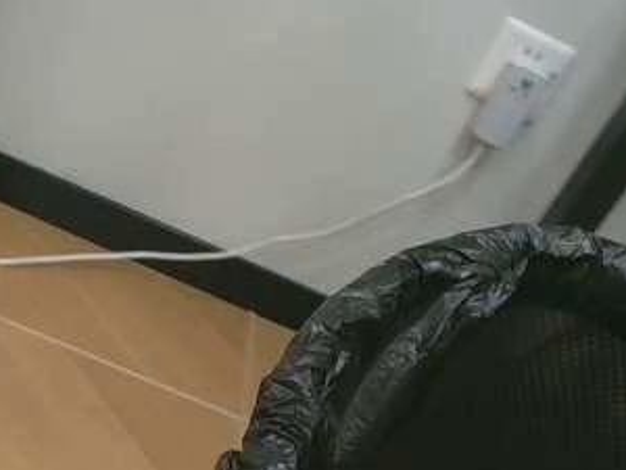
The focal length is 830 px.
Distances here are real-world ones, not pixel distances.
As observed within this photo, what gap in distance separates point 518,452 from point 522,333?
44 mm

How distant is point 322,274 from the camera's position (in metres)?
1.021

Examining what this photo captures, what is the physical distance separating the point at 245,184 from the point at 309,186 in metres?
0.076

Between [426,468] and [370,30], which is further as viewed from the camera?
[370,30]

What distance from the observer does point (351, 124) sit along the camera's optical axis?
95.4 centimetres

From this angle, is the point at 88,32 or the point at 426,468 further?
the point at 88,32

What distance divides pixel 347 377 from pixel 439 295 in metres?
0.037

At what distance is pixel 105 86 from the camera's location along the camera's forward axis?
0.929 metres

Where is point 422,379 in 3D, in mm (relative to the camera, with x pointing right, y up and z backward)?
(29, -39, -223)

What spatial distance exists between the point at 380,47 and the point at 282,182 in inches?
7.23

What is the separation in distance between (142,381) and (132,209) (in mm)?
260

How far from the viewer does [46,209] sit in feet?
3.160

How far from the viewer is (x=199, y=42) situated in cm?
91.6

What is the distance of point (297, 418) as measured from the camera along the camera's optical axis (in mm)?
181

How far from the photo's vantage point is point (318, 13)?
90.8 centimetres

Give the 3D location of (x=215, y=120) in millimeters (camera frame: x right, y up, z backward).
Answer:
(-112, 129, -947)

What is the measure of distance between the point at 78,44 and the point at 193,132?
0.520ft

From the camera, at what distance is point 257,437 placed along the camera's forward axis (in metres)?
0.179

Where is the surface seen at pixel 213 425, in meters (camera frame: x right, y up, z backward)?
(-0.098, -0.187, -0.791)

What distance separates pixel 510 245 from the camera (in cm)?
23.5
